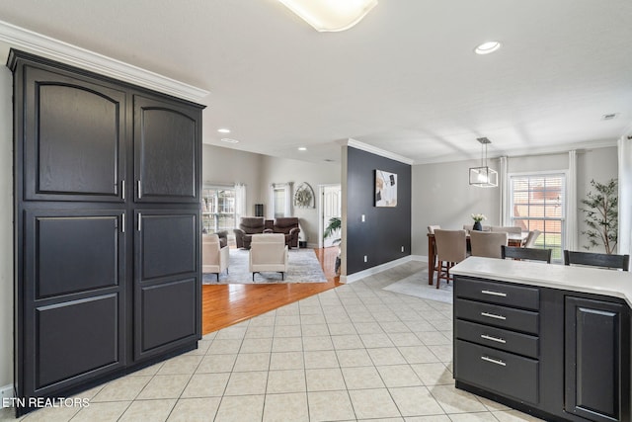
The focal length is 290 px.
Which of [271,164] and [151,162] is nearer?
[151,162]

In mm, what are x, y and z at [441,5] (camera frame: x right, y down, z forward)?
(676, -1102, 1562)

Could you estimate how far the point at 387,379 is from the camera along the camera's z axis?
86.3 inches

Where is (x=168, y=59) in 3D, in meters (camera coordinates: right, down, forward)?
(-1.09, -1.12, 2.15)

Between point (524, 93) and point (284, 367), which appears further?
point (524, 93)

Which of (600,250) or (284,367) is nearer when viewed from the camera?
(284,367)

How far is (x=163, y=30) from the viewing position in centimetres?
179

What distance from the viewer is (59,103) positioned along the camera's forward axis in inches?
74.7

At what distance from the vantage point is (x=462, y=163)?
6391 millimetres

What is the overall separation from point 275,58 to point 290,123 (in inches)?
66.2

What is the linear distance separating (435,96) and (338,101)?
0.97 m

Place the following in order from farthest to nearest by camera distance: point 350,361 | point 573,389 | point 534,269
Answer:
1. point 350,361
2. point 534,269
3. point 573,389

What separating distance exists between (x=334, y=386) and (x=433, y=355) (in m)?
1.00

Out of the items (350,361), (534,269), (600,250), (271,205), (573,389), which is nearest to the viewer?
(573,389)

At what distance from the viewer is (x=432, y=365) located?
2.40 metres

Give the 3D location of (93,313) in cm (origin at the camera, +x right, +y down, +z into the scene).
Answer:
(-157, 72, 205)

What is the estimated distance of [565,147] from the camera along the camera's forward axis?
521cm

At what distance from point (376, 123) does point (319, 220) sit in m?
5.92

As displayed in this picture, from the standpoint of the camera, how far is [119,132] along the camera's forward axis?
2.16m

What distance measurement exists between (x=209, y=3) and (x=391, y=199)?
16.9 ft

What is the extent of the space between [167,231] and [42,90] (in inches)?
47.7

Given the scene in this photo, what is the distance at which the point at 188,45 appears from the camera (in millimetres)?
1967

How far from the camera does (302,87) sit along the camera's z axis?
268 centimetres
